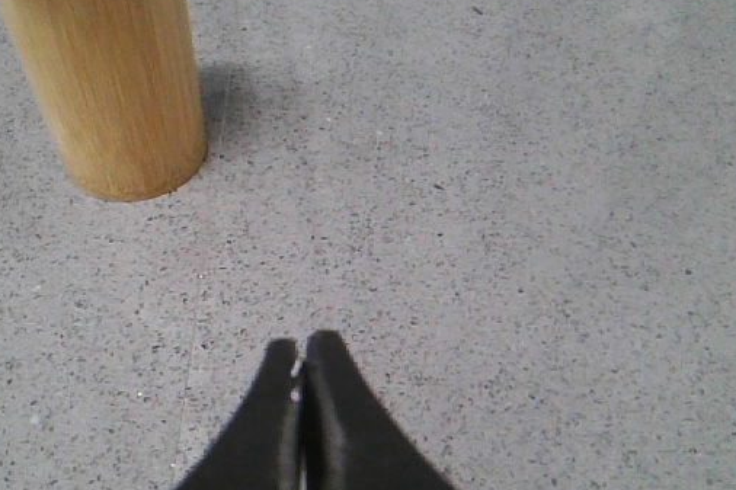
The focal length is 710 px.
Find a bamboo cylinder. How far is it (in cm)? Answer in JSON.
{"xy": [137, 69], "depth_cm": 32.4}
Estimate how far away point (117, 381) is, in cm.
31.2
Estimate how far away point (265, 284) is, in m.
0.346
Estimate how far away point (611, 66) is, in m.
0.457
